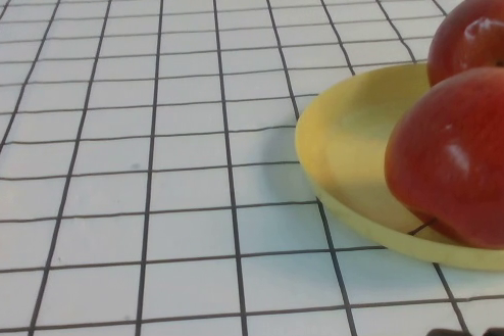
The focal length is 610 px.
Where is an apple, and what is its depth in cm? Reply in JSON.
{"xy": [475, 154], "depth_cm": 24.8}
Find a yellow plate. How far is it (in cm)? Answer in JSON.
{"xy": [344, 129], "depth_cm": 37.5}
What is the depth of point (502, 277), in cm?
28.3
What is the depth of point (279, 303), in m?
0.28
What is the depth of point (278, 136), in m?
0.38
